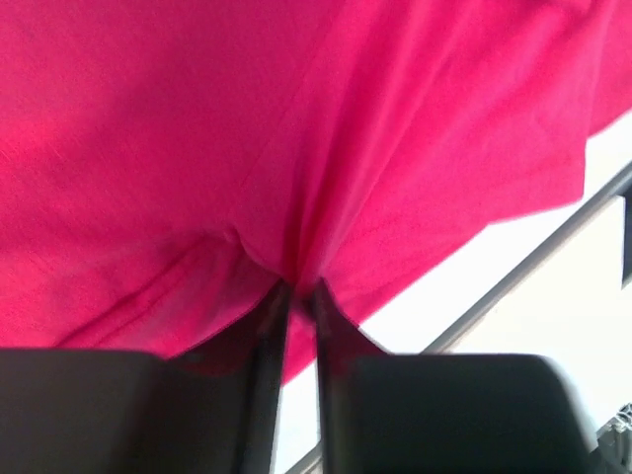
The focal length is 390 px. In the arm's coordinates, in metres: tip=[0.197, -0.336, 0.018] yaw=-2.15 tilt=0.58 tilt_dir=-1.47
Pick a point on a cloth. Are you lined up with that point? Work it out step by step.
Cloth: pixel (297, 148)
Spot straight below the gripper: (300, 284)
Offset right in the picture ≈ 0.002 m
Offset up in the picture ≈ 0.052 m
Picture right, in the arm's axes = (cos(yaw), sin(yaw)) = (cos(-2.15), sin(-2.15)) = (-0.547, -0.837)
Picture up, in the arm's axes = (-sin(yaw), cos(yaw)) = (0.837, -0.547)
Move = offset right × picture right + offset up × picture up = 0.002 × (-0.547, -0.837) + 0.052 × (0.837, -0.547) = (0.042, -0.030) m
Target = tip + move = (0.197, -0.336) + (0.042, -0.030) = (0.239, -0.366) m
Length of the move = √(0.042² + (-0.030)²) = 0.052 m
Lined up (within 0.02 m)? 0.052 ≥ 0.02, so no
